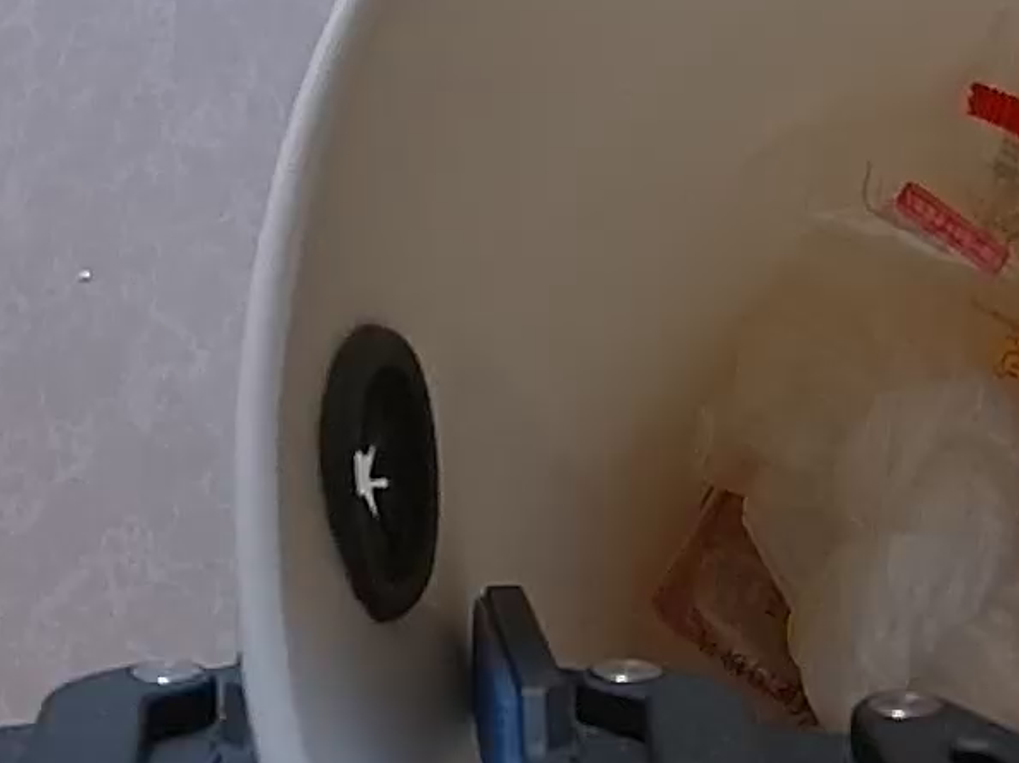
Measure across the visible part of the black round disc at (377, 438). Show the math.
Actual size ≈ 3.1 cm
Opposite edges: (374, 324), (383, 620)
Apparent size = √((383 − 374)² + (620 − 324)²) = 296 px
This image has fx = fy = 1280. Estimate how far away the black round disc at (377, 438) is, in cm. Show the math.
Depth = focal length × actual size ÷ apparent size = 1280 × 3.1 ÷ 296 = 13.4 cm
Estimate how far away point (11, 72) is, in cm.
49.2
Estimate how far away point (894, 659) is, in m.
0.224
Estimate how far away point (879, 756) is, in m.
0.086
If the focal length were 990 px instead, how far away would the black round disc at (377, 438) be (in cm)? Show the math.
Depth = focal length × actual size ÷ apparent size = 990 × 3.1 ÷ 296 = 10.4 cm
